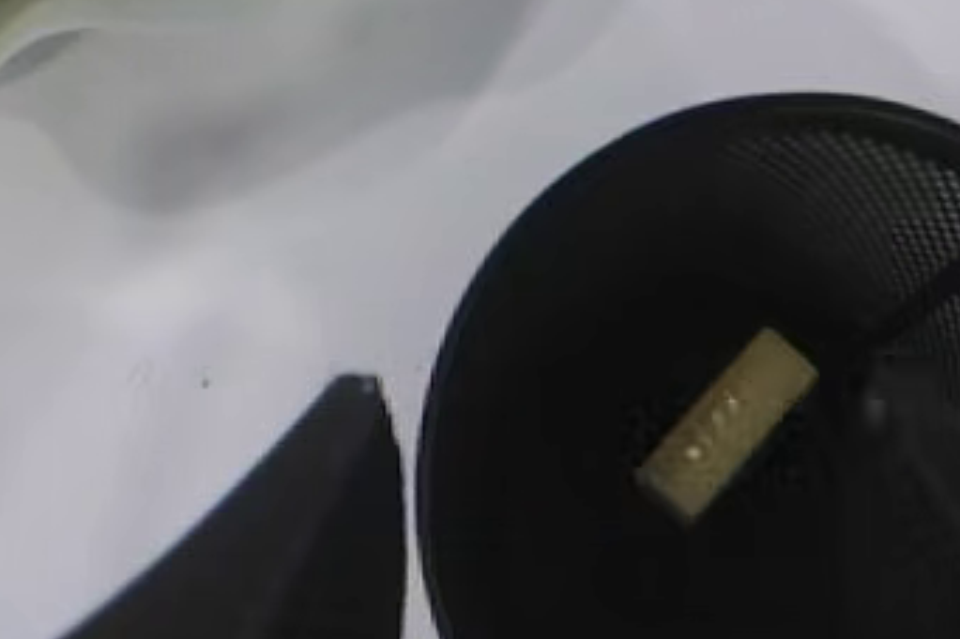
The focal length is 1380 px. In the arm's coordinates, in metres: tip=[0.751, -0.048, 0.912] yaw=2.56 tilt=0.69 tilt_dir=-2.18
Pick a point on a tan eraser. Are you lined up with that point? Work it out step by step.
Tan eraser: pixel (727, 423)
Spot straight below the gripper: (585, 449)
Error right in the image ≈ 0.022 m
Error up in the image ≈ 0.004 m
Image right, in the arm's axes = (cos(yaw), sin(yaw)) = (cos(2.56), sin(2.56)) = (-0.836, 0.549)
Image up, in the arm's axes = (-sin(yaw), cos(yaw)) = (-0.549, -0.836)
Move = error right * image right + error up * image up = 0.022 * (-0.836, 0.549) + 0.004 * (-0.549, -0.836) = (-0.021, 0.009) m
Goal = tip + move = (0.751, -0.048) + (-0.021, 0.009) = (0.730, -0.039) m
Length of the move = sqrt((-0.021)^2 + 0.009^2) = 0.023 m
Lined up (within 0.02 m)? 0.023 >= 0.02, so no
